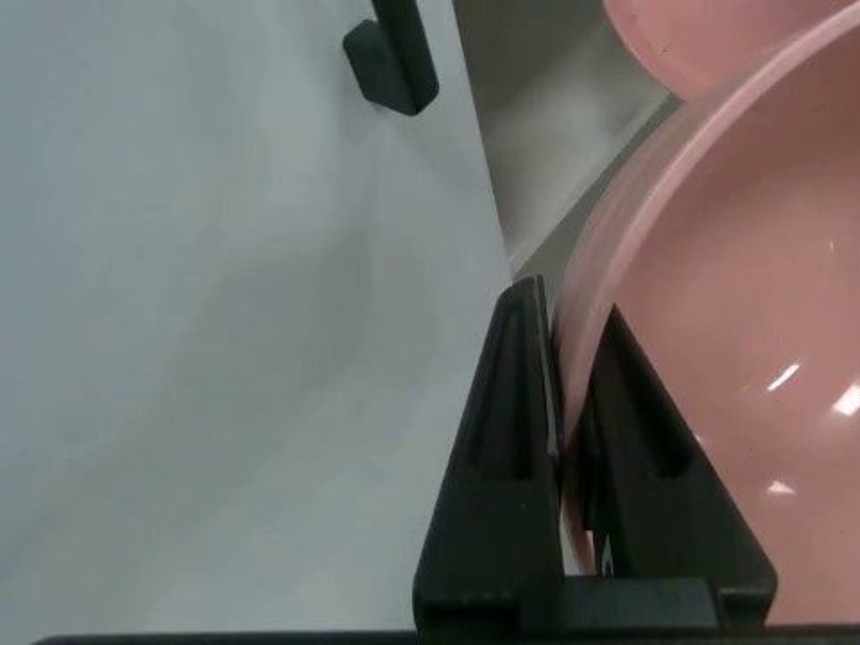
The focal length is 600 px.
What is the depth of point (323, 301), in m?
0.22
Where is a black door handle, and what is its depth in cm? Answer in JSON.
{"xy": [384, 45], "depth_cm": 16.7}
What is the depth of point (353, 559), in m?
0.37
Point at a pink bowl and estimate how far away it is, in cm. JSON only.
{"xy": [830, 249], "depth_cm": 15.5}
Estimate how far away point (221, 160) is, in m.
0.16
